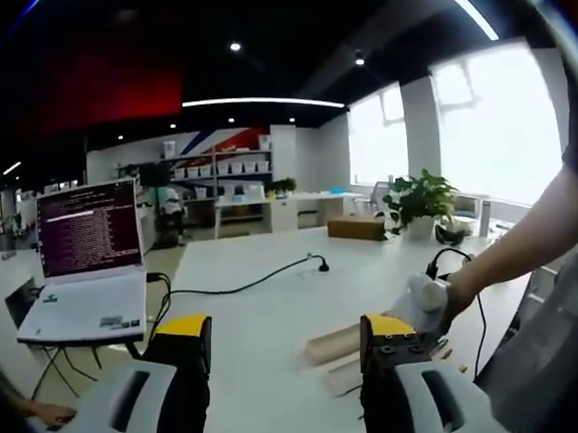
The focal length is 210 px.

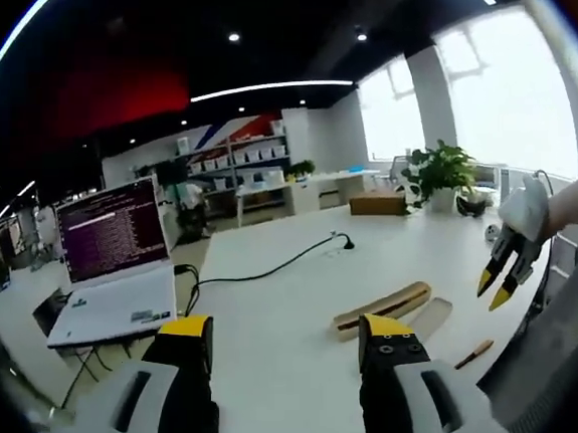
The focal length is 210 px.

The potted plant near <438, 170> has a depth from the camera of 0.87 m.
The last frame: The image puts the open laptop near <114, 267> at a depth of 0.42 m.
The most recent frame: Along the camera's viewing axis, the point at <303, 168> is 3.64 m out.
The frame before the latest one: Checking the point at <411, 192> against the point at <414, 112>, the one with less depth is the point at <411, 192>.
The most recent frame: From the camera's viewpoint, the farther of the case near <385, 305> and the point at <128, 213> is the point at <128, 213>.
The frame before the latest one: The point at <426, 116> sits 2.43 m from the camera.
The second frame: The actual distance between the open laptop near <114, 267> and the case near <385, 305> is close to 0.68 m.
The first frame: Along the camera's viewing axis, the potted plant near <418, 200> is 0.96 m out.
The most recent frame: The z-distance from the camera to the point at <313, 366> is 0.30 m.
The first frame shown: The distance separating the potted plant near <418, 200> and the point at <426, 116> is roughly 2.46 m.
